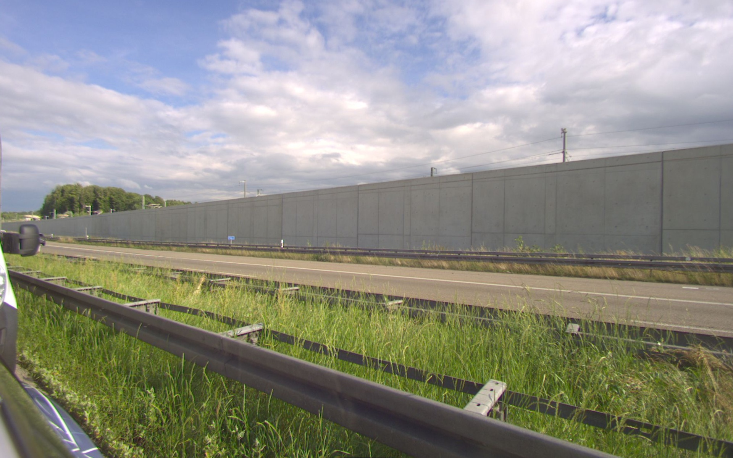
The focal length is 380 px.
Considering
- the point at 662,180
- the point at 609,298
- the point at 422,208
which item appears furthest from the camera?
the point at 422,208

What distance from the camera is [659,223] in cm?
1910

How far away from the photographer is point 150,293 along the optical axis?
273 inches

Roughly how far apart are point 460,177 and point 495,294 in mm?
16725

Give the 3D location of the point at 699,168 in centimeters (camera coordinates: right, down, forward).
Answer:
(1617, -275, 1817)

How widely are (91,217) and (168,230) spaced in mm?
35430

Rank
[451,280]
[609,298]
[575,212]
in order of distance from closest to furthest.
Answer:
[609,298] → [451,280] → [575,212]

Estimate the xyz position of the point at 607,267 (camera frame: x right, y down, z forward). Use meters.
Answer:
(9.91, 1.56, 15.28)

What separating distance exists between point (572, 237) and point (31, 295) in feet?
76.0

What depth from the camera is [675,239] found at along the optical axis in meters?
18.7

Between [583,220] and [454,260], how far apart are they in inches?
317

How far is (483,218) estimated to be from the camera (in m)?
24.9

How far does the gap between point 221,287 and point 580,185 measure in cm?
2106

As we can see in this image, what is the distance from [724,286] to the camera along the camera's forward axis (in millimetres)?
12809

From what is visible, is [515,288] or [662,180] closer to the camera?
[515,288]

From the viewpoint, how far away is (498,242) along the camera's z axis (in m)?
24.2

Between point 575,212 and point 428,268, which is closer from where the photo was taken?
point 428,268

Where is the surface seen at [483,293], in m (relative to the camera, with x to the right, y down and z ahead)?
(3.42, 1.79, 10.66)

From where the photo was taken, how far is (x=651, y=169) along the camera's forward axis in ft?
63.4

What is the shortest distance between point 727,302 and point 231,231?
42204mm

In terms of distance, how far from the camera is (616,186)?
20.3 meters

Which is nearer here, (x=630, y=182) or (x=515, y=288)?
(x=515, y=288)

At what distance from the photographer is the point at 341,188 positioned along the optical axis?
33.0 m
